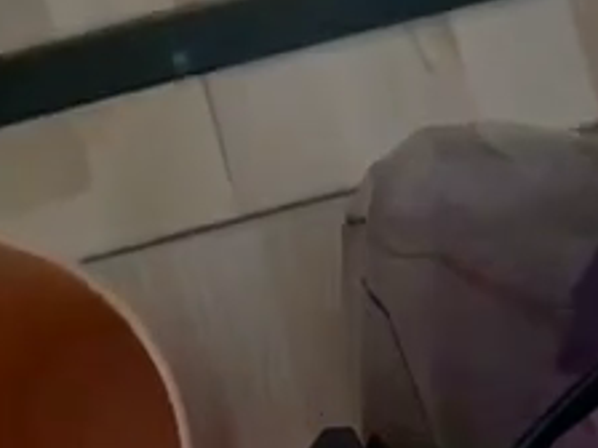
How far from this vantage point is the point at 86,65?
136mm

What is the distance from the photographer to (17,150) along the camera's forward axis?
31.5cm

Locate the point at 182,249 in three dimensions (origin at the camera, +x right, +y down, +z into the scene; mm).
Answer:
(-41, 10, 306)

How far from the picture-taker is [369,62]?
32.0 cm

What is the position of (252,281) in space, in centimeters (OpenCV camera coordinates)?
(-1.6, 2.1, 30.4)

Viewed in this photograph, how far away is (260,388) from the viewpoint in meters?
0.297

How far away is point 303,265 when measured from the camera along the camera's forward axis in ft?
0.998

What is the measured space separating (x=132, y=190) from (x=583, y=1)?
0.177 m

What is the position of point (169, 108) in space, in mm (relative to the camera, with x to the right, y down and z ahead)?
(-46, -40, 317)

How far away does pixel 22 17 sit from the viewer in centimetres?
32.4

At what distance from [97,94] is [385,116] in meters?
0.190

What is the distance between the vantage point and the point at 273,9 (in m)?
0.135

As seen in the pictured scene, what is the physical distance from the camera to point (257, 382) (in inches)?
11.70

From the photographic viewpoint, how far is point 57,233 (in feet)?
1.015
